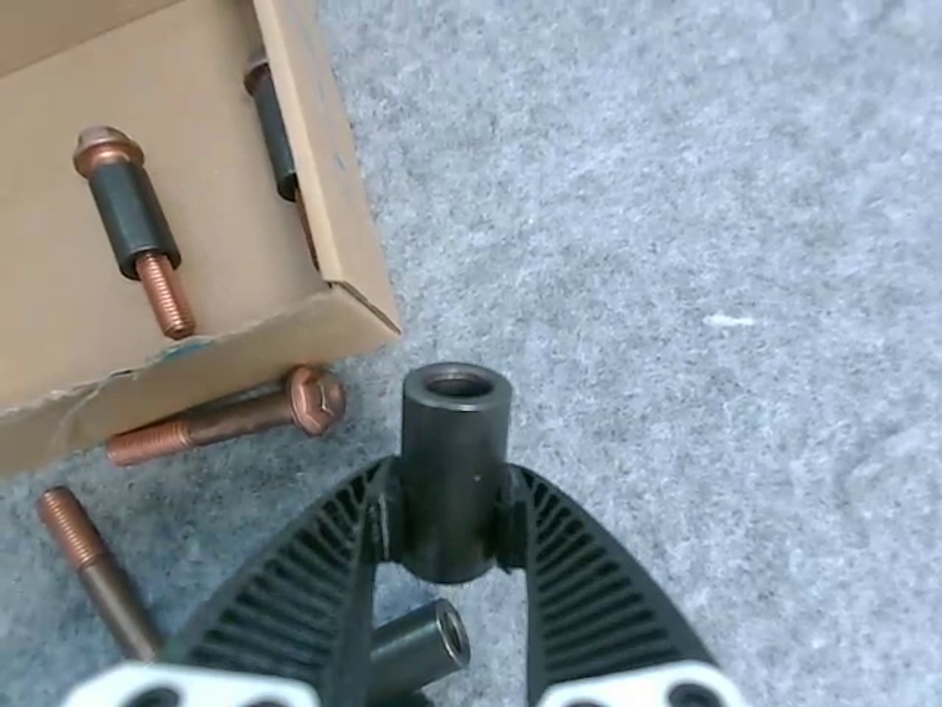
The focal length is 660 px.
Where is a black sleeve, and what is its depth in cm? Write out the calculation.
Pixel: (458, 458)
Opposite edges: (445, 582), (458, 363)
Span in the image = sqrt((458 - 445)^2 + (582 - 363)^2) = 219 px
True span ≈ 4.0 cm
Distance from the camera = focal length * true span / span in the image = 660 * 4.0 / 219 = 12.1 cm
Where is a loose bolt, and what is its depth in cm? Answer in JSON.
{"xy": [222, 419], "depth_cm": 19.6}
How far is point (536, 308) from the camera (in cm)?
19.7
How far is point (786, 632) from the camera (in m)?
0.167
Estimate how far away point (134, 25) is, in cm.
24.8
